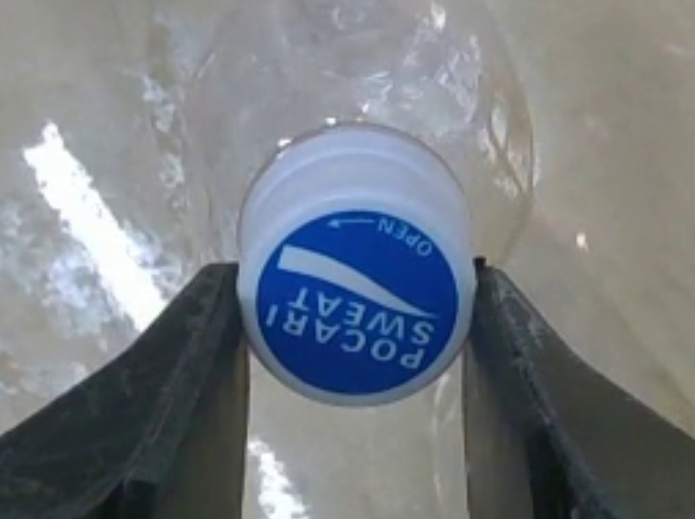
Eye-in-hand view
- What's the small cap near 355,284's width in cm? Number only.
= 3
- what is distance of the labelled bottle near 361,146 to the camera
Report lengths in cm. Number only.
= 14
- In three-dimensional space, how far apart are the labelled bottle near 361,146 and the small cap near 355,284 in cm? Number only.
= 2
